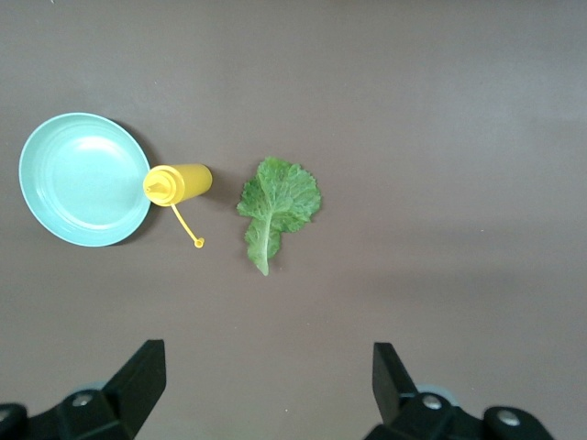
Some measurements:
camera range to pixel (159,371)	14 cm
farther object (pixel (483,422) | pixel (371,257))	Pixel (371,257)
distance camera to pixel (56,346)	60 cm
